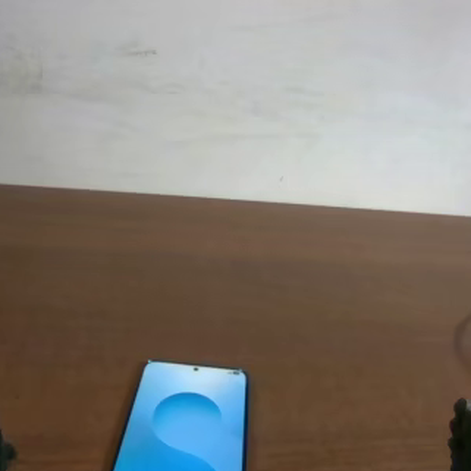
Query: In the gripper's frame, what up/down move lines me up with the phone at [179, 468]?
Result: Move 15.6 centimeters down.
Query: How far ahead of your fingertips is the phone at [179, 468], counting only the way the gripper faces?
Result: Something like 12.6 centimeters.
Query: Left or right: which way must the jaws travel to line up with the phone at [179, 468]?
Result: I'd say left.
